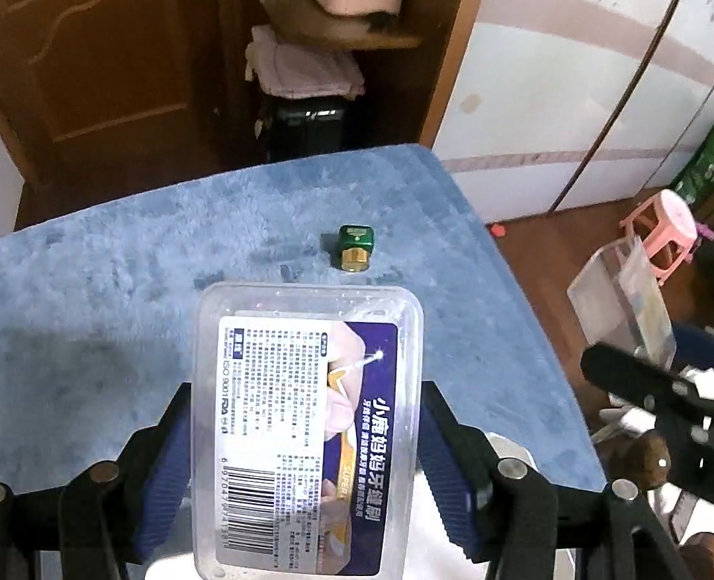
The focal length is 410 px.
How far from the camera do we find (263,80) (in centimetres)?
91.2

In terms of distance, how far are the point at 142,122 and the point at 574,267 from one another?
166.8 centimetres

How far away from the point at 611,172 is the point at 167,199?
164.0 centimetres

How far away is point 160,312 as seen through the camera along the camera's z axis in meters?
0.386

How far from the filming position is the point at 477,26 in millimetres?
652

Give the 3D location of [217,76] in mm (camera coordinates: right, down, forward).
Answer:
(-448, -721, 1171)

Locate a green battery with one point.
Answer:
(358, 248)

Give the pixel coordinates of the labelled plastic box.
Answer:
(308, 433)

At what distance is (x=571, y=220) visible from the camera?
153.1 centimetres

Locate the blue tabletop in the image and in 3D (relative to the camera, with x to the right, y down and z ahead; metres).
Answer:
[92, 268], at (-0.300, -0.025, 0.394)

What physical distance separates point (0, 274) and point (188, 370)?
29.7cm

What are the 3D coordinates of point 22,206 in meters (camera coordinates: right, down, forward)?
(-1.189, -0.305, 1.077)

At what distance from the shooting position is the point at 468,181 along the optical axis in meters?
1.130

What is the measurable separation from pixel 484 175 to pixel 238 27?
867 millimetres

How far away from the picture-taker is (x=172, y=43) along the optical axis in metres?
0.995

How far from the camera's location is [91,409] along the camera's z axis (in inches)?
12.73

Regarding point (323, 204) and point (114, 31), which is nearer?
point (323, 204)

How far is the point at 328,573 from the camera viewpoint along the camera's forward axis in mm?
89

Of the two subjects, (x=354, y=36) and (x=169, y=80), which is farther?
(x=169, y=80)

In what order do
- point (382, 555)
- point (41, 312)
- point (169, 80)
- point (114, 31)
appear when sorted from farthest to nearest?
1. point (169, 80)
2. point (114, 31)
3. point (41, 312)
4. point (382, 555)
